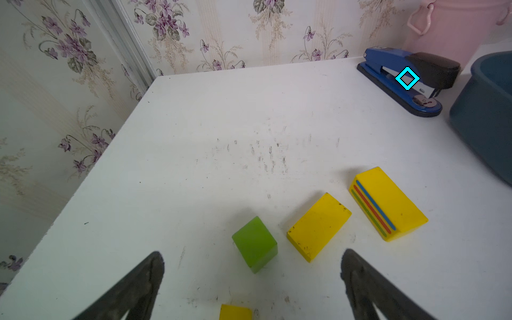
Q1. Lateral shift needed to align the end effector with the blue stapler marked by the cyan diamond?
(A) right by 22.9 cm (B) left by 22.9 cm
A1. (A)

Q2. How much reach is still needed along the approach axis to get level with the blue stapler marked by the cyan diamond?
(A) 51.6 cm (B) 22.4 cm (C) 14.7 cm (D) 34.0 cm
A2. (B)

